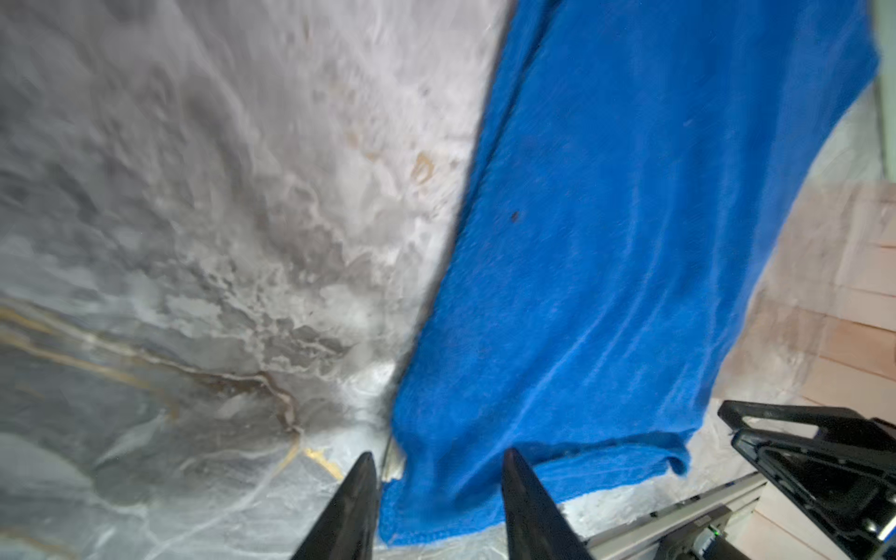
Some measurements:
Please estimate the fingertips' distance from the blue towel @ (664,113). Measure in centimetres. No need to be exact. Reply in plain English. From the fingertips, the distance to the blue towel @ (664,113) comes to 16 centimetres.
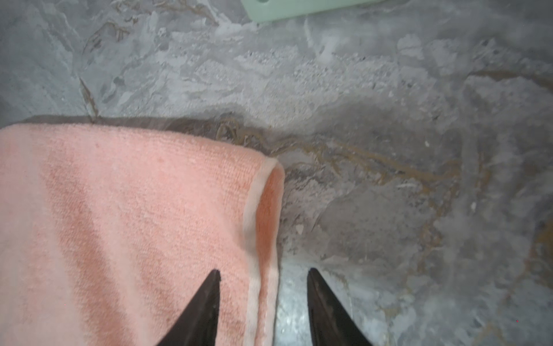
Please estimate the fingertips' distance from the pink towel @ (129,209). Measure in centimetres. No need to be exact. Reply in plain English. From the fingertips, the distance to the pink towel @ (129,209) comes to 12 centimetres.
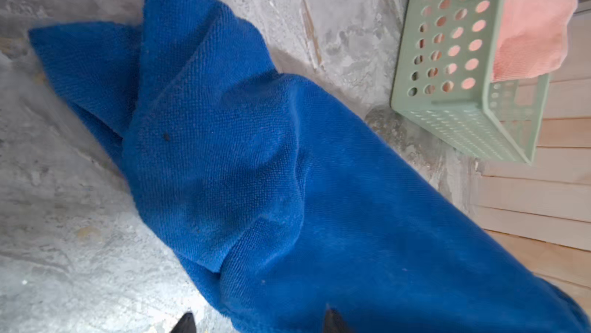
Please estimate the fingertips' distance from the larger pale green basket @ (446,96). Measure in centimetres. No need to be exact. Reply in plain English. From the fingertips, the distance to the larger pale green basket @ (446,96) comes to 25 centimetres.
